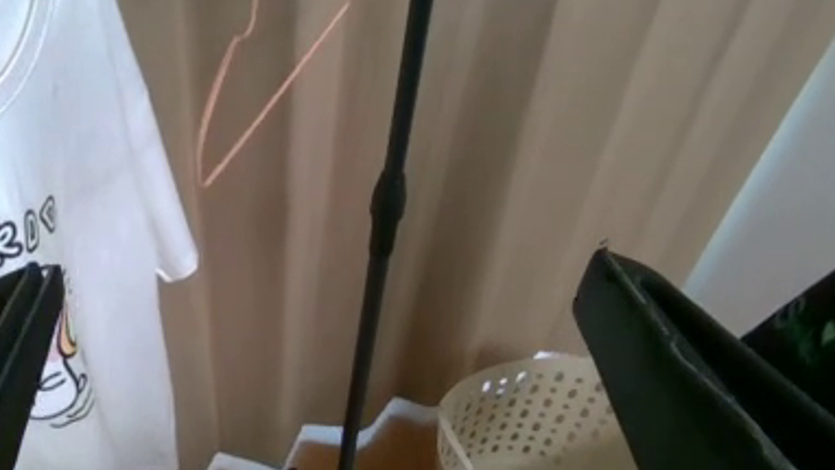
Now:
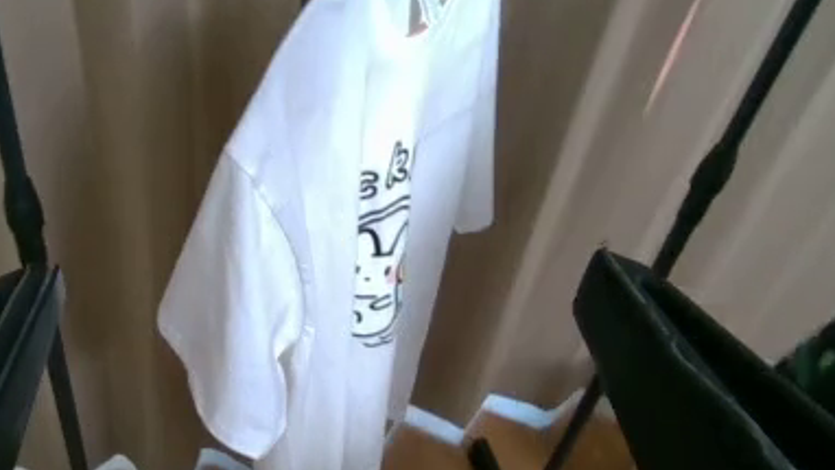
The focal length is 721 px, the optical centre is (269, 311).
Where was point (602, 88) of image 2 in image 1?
[304, 112]
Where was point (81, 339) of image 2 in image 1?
out of view
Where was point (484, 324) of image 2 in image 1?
[261, 357]
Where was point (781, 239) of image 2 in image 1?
[549, 236]
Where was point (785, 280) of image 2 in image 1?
[566, 274]
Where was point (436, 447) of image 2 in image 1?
out of view
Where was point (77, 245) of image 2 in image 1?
out of view
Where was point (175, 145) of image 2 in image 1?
out of view
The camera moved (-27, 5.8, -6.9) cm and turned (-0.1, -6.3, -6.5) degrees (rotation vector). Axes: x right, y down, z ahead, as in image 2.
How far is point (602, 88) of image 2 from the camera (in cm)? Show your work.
Same point in image 1: (304, 112)
Lens distortion: small
Corrected for the turn = (304, 112) rotated by (0.1, 6.3, 6.5) degrees = (407, 118)
Shift in x = 407 − 602 = -195 px
Pixels from centre = 407 − 269 = 138 px
Depth = (focal length × move right − pixels from centre × move ahead) / shift = (721 × (-27) − 138 × (-6.9)) / (-195) = (-19467 − (-952.2)) / (-195) = -18514.8 / (-195) = 94.9 cm
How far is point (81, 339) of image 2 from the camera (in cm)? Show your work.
Same point in image 1: out of view, so can't triangulate
Depth ≈ 112.0 cm
